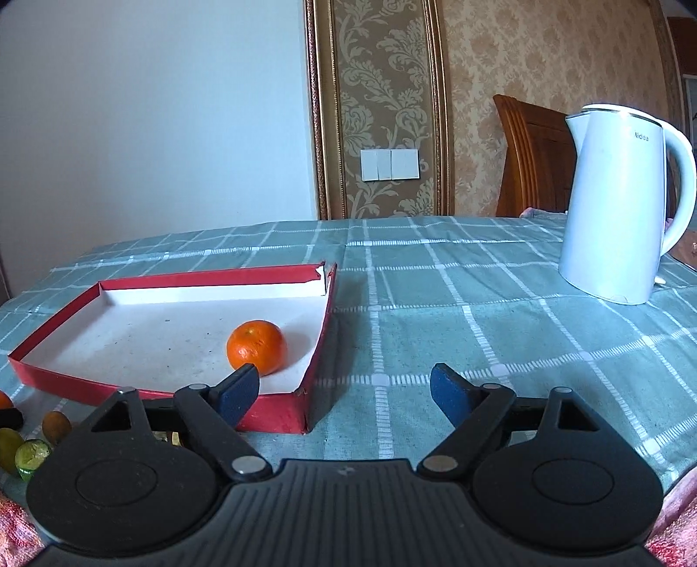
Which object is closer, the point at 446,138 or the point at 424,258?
the point at 424,258

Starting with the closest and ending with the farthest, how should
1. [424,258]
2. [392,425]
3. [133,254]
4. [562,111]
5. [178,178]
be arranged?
[392,425]
[424,258]
[133,254]
[178,178]
[562,111]

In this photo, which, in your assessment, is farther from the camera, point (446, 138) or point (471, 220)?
point (446, 138)

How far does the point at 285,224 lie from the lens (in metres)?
0.634

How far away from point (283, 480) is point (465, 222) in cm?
62.6

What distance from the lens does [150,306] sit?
0.340 m

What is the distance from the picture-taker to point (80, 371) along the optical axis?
22.7 cm

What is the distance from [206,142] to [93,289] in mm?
627

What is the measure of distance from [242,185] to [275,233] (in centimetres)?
38.1

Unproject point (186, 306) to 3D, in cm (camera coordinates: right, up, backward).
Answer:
(-17.6, -1.7, -33.3)

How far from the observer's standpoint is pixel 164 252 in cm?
55.4

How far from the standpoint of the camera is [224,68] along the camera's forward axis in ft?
2.362

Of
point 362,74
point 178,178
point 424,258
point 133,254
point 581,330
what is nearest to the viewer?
point 581,330

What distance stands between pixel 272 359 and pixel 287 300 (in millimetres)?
119

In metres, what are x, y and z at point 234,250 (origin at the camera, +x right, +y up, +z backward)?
(-0.182, 0.067, -0.512)

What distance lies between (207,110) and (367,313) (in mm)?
805

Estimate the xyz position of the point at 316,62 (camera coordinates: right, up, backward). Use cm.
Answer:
(-7.5, 59.4, -69.5)

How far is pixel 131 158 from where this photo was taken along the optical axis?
0.752 metres

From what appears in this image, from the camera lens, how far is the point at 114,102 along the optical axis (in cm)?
66.5

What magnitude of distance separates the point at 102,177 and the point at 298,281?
33.99 inches

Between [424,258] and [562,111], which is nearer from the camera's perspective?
[424,258]

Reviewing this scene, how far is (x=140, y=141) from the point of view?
74.0cm

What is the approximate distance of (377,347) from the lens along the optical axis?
0.855 feet
